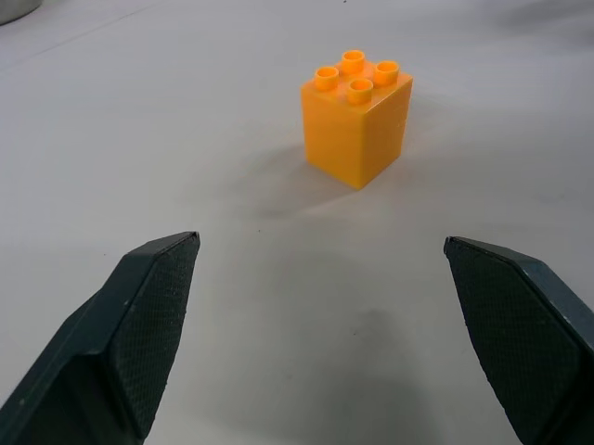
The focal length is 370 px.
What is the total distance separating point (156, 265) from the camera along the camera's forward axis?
0.073 meters

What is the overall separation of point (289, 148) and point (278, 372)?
0.115m

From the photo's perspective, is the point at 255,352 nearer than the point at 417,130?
Yes

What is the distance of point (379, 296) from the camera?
0.409 ft

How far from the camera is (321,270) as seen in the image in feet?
0.443

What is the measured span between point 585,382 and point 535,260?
0.085 ft

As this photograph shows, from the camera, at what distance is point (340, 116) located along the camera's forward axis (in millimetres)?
147

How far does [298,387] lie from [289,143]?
0.409 feet

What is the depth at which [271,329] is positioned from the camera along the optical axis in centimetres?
12.1

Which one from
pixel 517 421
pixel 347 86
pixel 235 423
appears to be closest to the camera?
pixel 517 421

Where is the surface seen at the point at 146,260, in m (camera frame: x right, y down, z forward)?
(-0.031, 0.007, 0.074)

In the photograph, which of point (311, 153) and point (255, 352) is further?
point (311, 153)

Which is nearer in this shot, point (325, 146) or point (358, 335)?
point (358, 335)

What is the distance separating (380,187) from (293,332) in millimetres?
76

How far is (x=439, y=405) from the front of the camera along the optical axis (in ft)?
0.309

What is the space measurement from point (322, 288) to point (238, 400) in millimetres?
46

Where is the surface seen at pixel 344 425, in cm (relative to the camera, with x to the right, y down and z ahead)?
(1.3, 5.5, 9.9)

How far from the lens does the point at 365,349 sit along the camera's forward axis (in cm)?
11.4

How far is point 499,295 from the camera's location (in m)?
0.076

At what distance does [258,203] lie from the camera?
165 mm

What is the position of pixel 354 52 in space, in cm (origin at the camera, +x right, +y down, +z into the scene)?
(2.5, -7.5, 15.9)

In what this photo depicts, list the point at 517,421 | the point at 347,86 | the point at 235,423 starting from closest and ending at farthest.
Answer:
1. the point at 517,421
2. the point at 235,423
3. the point at 347,86
